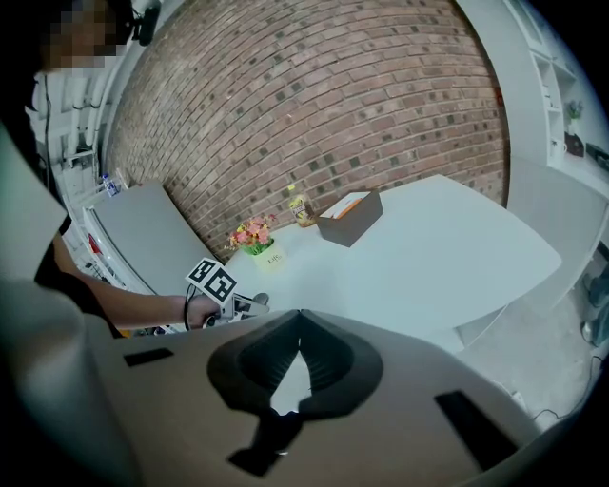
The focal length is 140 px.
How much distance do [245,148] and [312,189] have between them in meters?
0.400

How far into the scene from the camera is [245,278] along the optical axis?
0.557m

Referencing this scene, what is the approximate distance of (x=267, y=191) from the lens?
2.396 feet

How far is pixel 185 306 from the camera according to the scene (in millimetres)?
231

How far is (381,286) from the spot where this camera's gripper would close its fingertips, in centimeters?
23.1

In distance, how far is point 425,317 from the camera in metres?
0.174

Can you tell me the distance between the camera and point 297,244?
0.579 meters

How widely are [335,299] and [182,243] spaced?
3.493 feet

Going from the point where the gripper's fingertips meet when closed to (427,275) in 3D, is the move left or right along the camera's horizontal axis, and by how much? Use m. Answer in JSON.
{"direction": "right", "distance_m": 0.246}

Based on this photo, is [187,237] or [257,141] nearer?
[257,141]

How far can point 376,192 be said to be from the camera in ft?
1.389

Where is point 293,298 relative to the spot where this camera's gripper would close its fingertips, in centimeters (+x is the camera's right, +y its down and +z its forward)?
(-2.0, 9.5, 24.9)

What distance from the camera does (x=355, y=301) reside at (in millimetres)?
267

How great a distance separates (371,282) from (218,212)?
958 mm

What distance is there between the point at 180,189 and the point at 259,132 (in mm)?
731

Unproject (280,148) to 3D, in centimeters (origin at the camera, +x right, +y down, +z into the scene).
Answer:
(-11.1, -42.9, 60.0)

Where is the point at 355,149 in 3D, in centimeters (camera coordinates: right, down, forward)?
(22.4, -39.9, 55.0)

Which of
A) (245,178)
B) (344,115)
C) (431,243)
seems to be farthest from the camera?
(245,178)

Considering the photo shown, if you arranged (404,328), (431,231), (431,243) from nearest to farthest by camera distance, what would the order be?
(404,328) → (431,243) → (431,231)

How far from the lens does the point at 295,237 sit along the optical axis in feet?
2.113

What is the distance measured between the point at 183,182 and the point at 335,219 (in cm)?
104.6

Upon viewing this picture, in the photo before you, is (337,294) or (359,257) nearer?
(337,294)

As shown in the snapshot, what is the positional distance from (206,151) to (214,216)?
419 mm

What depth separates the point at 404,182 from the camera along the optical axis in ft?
1.885

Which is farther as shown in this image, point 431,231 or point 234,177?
point 234,177

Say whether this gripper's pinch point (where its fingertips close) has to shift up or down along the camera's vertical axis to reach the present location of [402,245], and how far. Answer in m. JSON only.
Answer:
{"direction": "up", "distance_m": 0.040}

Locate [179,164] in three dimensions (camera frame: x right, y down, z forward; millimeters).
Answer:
(-814, -502, 697)
